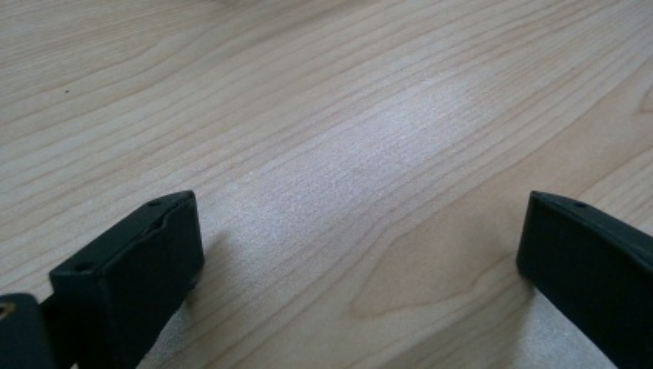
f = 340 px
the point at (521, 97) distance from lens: 124 mm
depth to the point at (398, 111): 121 mm
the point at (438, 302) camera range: 91 mm
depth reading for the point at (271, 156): 112 mm
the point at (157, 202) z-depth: 77 mm
